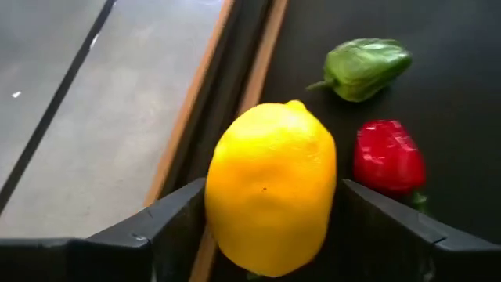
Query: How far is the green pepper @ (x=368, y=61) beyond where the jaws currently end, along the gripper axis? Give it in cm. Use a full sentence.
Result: For the fingertips to be even with the green pepper @ (x=368, y=61), the arm must advance 3.1 centimeters.
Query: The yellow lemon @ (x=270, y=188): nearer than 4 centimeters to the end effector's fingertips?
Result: yep
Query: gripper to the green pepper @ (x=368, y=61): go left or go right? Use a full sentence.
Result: Aligning the TCP with the green pepper @ (x=368, y=61) requires a shift to the right.
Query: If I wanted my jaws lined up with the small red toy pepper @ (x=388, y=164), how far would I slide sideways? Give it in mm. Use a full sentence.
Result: With respect to the gripper tips, the lateral displacement of the small red toy pepper @ (x=388, y=164) is 47 millimeters to the right.
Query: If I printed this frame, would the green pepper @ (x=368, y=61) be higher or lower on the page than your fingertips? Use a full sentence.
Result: In the frame, the green pepper @ (x=368, y=61) appears higher than the fingertips.
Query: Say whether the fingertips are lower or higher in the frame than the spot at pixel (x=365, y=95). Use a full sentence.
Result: In the frame, the fingertips appear lower than the spot at pixel (x=365, y=95).
